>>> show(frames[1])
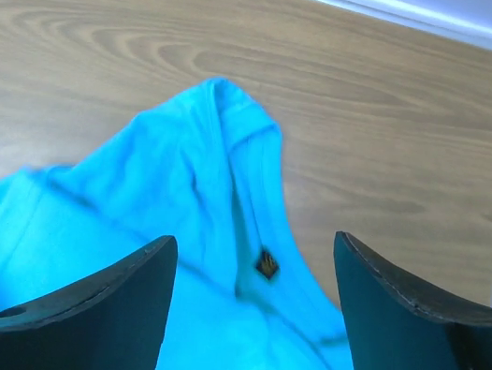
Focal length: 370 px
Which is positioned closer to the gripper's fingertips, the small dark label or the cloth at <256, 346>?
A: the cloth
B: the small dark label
B
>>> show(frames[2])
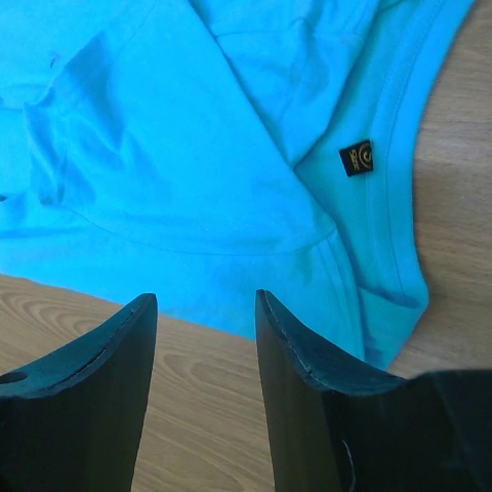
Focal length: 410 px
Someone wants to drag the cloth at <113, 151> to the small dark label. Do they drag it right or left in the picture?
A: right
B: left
A
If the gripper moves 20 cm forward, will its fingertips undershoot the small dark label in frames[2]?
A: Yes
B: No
B
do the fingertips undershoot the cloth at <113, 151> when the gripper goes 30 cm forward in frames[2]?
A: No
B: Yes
A
